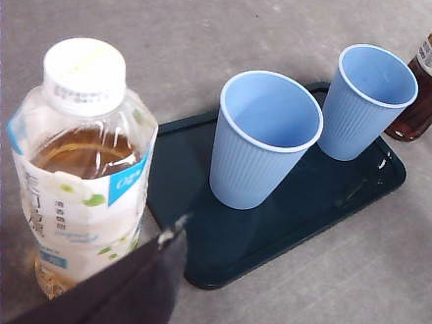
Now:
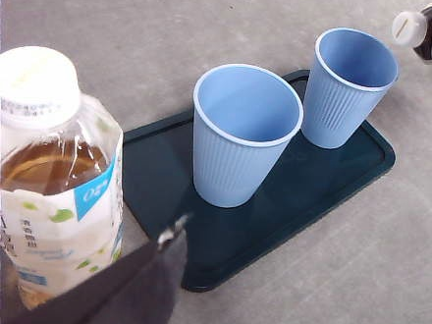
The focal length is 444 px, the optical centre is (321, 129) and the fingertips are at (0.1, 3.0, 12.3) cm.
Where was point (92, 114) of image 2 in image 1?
[132, 106]
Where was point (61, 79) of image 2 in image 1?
[111, 70]
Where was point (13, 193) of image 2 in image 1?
[53, 175]
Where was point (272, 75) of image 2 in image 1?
[296, 84]
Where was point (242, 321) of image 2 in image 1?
[246, 322]
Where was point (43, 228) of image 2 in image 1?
[75, 211]
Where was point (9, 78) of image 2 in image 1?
[65, 65]
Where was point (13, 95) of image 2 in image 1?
[67, 82]
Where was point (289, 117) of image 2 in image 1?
[309, 126]
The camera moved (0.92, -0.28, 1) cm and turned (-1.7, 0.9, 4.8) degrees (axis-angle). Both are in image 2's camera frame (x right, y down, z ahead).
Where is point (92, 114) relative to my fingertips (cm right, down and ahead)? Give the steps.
In image 1: (132, 106)
Lens distortion: small
With the camera's turn undone = (132, 106) rotated by (1.7, -0.9, -4.8) degrees = (122, 109)
Shift in x = 122 - 92 = 30 px
Pixels from centre = 122 - 321 = -199 px
Depth = (focal length * move right - pixels from centre * move ahead) / shift = (444 * 0.92 - (-199) * 1) / 30 = (408.48 - (-199)) / 30 = 607.48 / 30 = 20.2 cm
Right of the camera = (x - centre x) * depth / focal length = (92 - 321) * 20.2 / 444 = -10.4 cm
Down from the camera = (y - centre y) * depth / focal length = (114 - 129) * 20.2 / 444 = -0.7 cm
From the fingertips = (right, down, depth) - fingertips = (-10.4, -0.7, 20.2) - (0.1, 3.0, 12.3) = (-10.5, -3.7, 7.9) cm
Between the fingers? no
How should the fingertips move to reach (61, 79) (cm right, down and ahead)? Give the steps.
In image 1: (111, 70)
Lens distortion: small
With the camera's turn undone = (111, 70) rotated by (1.7, -0.9, -4.8) degrees = (97, 74)
Shift in x = 97 - 61 = 36 px
Pixels from centre = 97 - 321 = -224 px
Depth = (focal length * move right - pixels from centre * move ahead) / shift = (444 * 0.92 - (-224) * 1) / 36 = (408.48 - (-224)) / 36 = 632.48 / 36 = 17.6 cm
Right of the camera = (x - centre x) * depth / focal length = (61 - 321) * 17.6 / 444 = -10.3 cm
Down from the camera = (y - centre y) * depth / focal length = (79 - 129) * 17.6 / 444 = -2.0 cm
From the fingertips = (right, down, depth) - fingertips = (-10.3, -2.0, 17.6) - (0.1, 3.0, 12.3) = (-10.4, -5.0, 5.3) cm
Between the fingers? no
